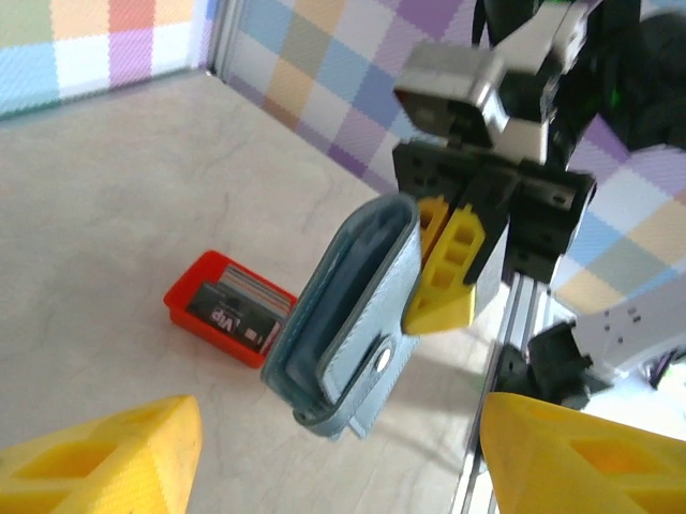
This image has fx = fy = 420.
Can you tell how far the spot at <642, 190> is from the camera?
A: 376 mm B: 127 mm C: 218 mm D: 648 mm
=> D
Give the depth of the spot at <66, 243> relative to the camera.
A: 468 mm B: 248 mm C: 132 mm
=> A
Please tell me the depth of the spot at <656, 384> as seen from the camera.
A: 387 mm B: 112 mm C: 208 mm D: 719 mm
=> D
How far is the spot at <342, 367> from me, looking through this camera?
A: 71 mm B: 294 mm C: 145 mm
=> C
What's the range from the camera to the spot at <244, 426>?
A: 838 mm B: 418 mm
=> B
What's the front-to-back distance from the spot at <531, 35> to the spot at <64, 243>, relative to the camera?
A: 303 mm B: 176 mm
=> A
